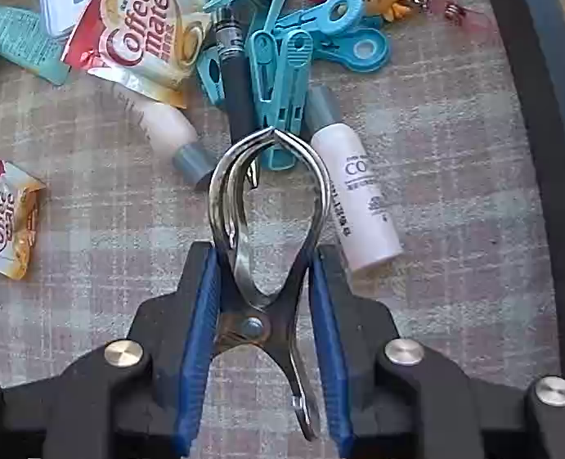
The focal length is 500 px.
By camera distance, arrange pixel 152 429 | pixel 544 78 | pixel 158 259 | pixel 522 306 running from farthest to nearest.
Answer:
pixel 158 259 → pixel 522 306 → pixel 544 78 → pixel 152 429

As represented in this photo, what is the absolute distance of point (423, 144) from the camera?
21.0 centimetres

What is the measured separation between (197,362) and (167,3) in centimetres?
19.5

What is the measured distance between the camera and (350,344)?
3.60 inches

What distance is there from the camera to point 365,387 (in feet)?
0.271

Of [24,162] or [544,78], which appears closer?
[544,78]

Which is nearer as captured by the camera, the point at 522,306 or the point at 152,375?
the point at 152,375

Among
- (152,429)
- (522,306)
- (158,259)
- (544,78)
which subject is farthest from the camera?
(158,259)

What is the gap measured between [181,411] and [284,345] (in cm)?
4.6

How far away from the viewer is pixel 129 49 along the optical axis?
0.730 feet

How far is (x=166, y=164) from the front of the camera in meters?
0.248

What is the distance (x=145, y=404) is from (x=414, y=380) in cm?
4.4

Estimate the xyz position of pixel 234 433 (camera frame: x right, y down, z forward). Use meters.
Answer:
(-0.022, 0.098, 0.227)

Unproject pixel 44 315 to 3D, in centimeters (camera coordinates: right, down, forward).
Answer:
(-13.4, 5.4, 26.5)

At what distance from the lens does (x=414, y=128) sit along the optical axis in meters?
0.212

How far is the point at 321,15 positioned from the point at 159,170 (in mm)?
111

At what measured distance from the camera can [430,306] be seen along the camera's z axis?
0.673 feet

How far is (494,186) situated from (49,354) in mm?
246

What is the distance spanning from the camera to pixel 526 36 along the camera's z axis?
0.160 m

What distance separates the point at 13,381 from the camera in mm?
270

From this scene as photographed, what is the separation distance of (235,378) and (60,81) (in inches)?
7.76

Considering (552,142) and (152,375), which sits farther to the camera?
(552,142)

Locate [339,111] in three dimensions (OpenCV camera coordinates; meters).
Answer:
(0.026, -0.052, 0.221)
